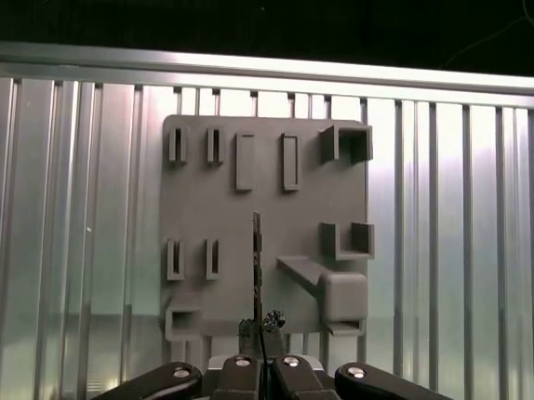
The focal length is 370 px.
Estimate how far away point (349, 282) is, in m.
0.235
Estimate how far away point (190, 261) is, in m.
0.361
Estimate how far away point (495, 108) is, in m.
0.408
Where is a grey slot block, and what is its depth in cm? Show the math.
Location: (354, 244)
Edge pixels: (321, 241), (373, 241)
Apparent size = 373 - 321 = 52 px
True size ~ 4.9 cm
Distance = focal length * true size / apparent size = 370 * 4.9 / 52 = 34.9 cm
